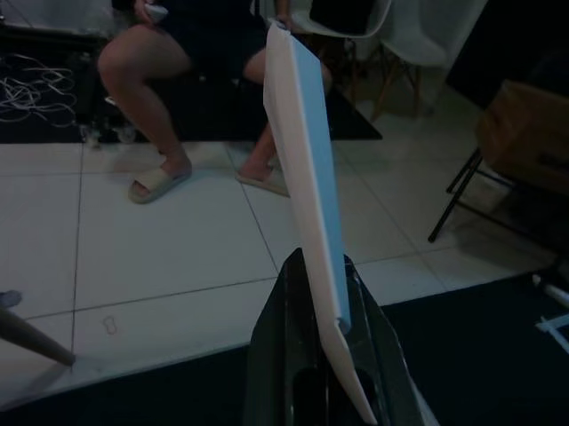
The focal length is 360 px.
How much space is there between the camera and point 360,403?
61mm

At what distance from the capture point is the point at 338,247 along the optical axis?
6.6 cm

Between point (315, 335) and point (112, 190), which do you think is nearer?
point (315, 335)

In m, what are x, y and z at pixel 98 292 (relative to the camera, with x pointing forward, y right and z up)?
(0.881, -0.464, -0.200)

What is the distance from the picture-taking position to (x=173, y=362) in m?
0.803

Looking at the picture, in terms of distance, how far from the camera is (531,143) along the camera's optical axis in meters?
0.955

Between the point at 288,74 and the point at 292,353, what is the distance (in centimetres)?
5.2

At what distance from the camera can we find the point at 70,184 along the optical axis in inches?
43.34

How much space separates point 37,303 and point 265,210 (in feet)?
2.201

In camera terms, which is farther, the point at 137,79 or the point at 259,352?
the point at 137,79

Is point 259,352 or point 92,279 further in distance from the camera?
point 92,279

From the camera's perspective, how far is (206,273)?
0.983 metres

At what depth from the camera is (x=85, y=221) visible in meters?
1.017

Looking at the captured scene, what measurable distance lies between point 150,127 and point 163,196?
0.226 meters

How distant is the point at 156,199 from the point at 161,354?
0.506 metres

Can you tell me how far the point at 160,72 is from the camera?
0.993 m

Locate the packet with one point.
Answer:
(307, 186)

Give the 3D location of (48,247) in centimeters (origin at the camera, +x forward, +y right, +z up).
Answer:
(94.0, -62.6, -9.5)
